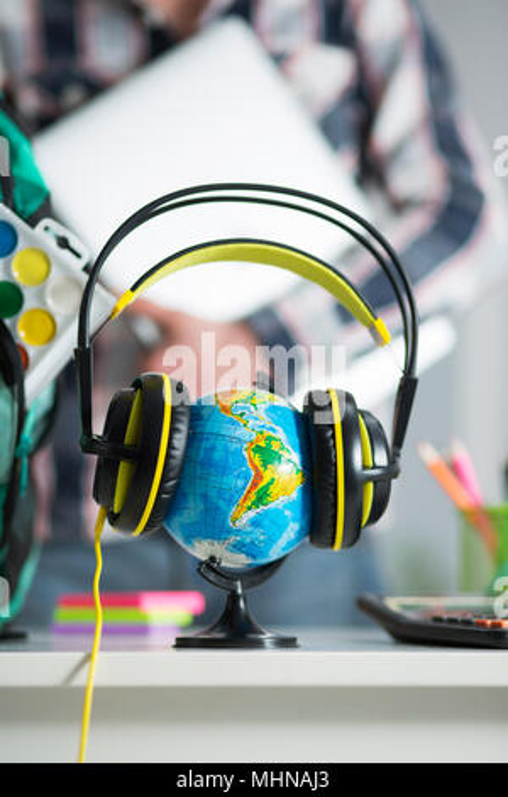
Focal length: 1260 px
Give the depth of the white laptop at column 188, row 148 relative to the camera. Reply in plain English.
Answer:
In camera coordinates, the white laptop at column 188, row 148 has a depth of 108.7cm.
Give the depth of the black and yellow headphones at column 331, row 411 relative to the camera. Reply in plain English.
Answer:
In camera coordinates, the black and yellow headphones at column 331, row 411 has a depth of 66.8cm.
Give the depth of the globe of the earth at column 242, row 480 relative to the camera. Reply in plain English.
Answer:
In camera coordinates, the globe of the earth at column 242, row 480 has a depth of 66.3cm.
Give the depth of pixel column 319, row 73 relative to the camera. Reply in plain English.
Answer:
In camera coordinates, pixel column 319, row 73 has a depth of 111.8cm.
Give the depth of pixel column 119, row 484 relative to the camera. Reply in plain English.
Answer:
In camera coordinates, pixel column 119, row 484 has a depth of 65.6cm.
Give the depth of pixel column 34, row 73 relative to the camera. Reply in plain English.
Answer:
In camera coordinates, pixel column 34, row 73 has a depth of 109.4cm.
